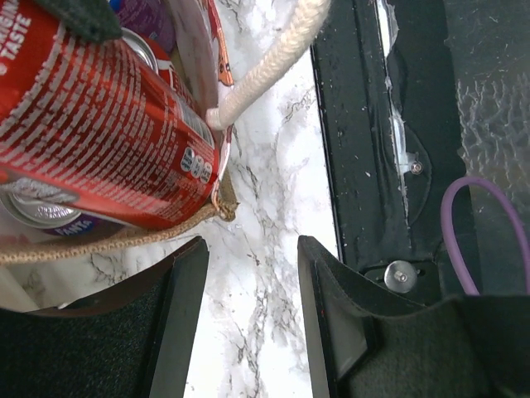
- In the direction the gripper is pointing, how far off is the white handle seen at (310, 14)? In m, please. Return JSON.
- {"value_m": 0.018}
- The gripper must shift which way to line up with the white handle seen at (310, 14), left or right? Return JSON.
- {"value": "right"}
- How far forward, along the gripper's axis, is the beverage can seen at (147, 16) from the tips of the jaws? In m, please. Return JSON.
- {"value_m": 0.157}
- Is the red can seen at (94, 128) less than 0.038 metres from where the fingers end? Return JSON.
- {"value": false}
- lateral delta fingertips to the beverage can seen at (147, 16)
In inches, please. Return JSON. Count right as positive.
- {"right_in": -2.9}
